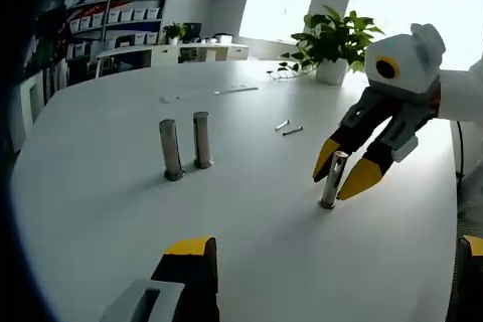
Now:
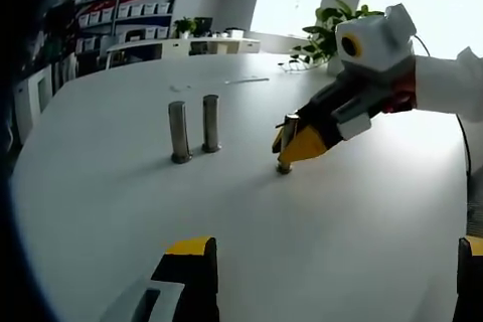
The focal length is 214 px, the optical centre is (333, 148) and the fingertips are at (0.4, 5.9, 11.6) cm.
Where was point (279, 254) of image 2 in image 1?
[277, 266]
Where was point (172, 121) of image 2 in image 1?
[164, 139]
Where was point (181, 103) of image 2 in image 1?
[172, 121]
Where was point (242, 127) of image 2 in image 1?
[233, 139]
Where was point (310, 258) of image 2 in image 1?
[307, 269]
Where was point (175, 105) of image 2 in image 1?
[166, 123]
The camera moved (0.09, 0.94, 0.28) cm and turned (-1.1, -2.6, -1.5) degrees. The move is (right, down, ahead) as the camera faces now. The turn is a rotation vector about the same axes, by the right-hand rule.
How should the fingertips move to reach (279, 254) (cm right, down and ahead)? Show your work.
Match in image 1: (277, 266)
Lens distortion: too large to triangulate
Depth ≈ 14.1 cm
Right of the camera ≈ -4.0 cm
Down from the camera ≈ 7.8 cm
From the fingertips = (right, down, depth) - fingertips = (-4.0, 7.8, 14.1) - (0.4, 5.9, 11.6) = (-4.4, 1.9, 2.5) cm
Is that point where the fingertips would close? no
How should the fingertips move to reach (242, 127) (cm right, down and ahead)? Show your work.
Match in image 1: (233, 139)
Lens distortion: small
Corrected for the turn = (233, 139) rotated by (1.1, 2.6, 1.5) degrees = (245, 133)
Shift in y = 133 - 127 = 6 px, too small to triangulate
Depth ≈ 29.8 cm
Right of the camera ≈ -13.6 cm
Down from the camera ≈ -3.2 cm
From the fingertips = (right, down, depth) - fingertips = (-13.6, -3.2, 29.8) - (0.4, 5.9, 11.6) = (-14.0, -9.1, 18.2) cm
Is that point where the fingertips would close? no
